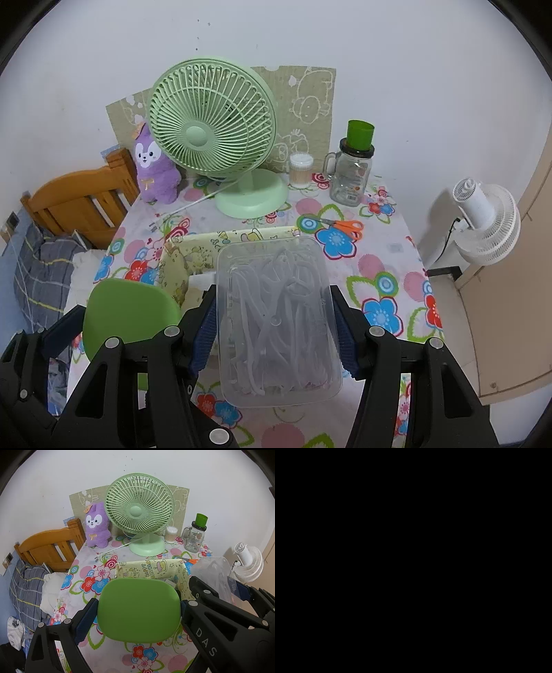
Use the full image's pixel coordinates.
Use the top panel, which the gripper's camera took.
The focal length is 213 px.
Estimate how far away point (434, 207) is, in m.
0.635
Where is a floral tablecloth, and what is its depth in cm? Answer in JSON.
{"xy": [380, 276], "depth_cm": 34.3}
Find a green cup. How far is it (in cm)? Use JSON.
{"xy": [360, 136], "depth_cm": 33.9}
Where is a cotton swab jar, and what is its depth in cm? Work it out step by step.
Pixel: (301, 170)
Endpoints: (289, 169), (311, 171)
Apparent span = √((311 - 289)² + (171 - 169)²) = 22 px
Real span ≈ 5.1 cm
Distance from the camera = focal length × real span / apparent span = 213 × 5.1 / 22 = 49.4 cm
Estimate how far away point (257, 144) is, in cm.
29.2
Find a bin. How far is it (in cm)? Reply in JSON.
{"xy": [179, 261], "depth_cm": 30.8}
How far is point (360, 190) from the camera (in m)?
0.411
